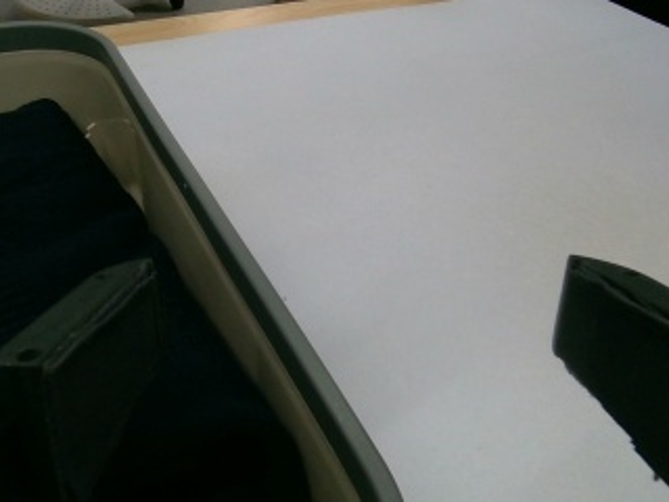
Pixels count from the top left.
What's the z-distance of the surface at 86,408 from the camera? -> approximately 2.5in
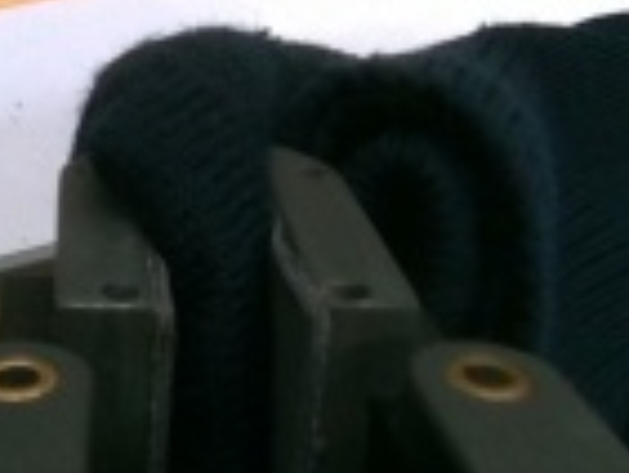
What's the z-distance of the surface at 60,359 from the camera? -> approximately 2.9in
